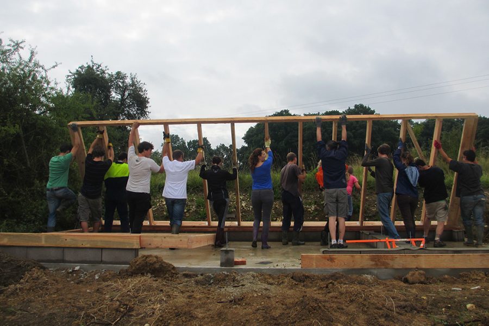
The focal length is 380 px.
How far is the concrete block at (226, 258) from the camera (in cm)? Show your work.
Edges: (227, 247), (227, 267)
Real size ~ 26.6 cm
Apparent size = 267 - 247 = 20 px
Depth = focal length * real size / apparent size = 380 * 26.6 / 20 = 505.4 cm
